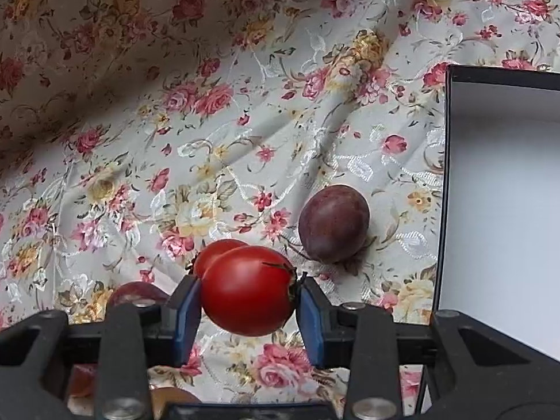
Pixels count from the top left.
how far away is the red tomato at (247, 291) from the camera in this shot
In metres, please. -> 0.118 m
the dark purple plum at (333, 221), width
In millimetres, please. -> 34 mm
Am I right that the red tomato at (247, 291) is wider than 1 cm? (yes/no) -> yes
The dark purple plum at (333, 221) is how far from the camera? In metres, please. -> 0.196 m
